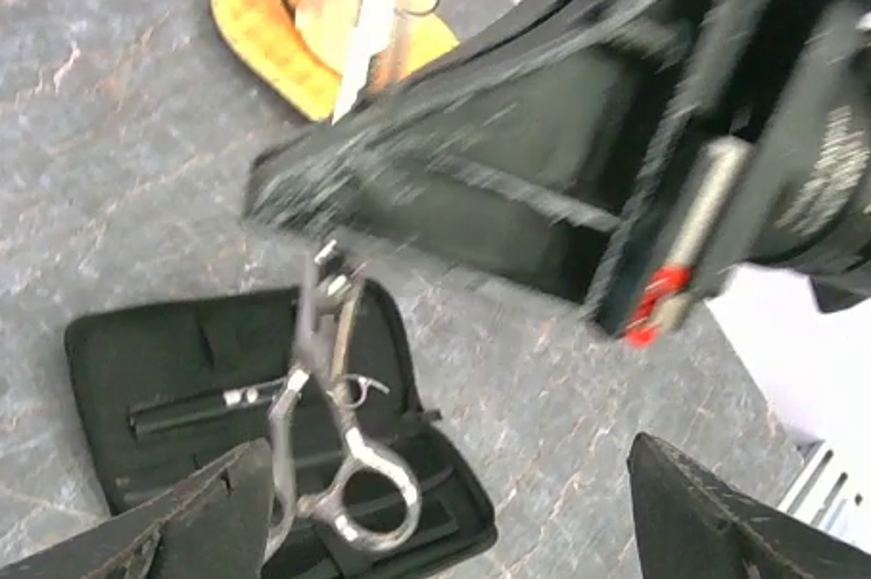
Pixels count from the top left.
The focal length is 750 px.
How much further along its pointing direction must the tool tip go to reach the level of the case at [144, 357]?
20.0 centimetres

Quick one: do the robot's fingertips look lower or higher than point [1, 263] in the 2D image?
lower

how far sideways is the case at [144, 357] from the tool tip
18.1 centimetres left

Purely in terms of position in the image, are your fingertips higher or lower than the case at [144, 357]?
lower

